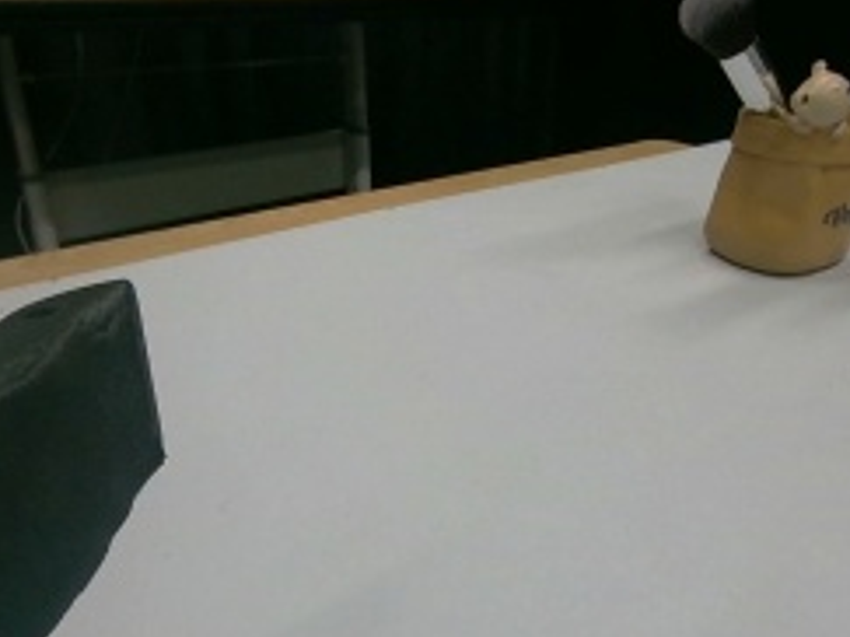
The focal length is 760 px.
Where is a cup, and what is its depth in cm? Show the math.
Position in the image: (792, 183)
Edge pixels: (771, 271), (806, 131)
Size in the image = sqrt((806 - 771)^2 + (271 - 131)^2) = 144 px
Real size ≈ 7.2 cm
Distance from the camera = focal length * real size / size in the image = 760 * 7.2 / 144 = 38.0 cm
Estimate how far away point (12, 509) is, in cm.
6.4
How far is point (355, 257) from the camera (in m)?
0.414
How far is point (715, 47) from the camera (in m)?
0.370
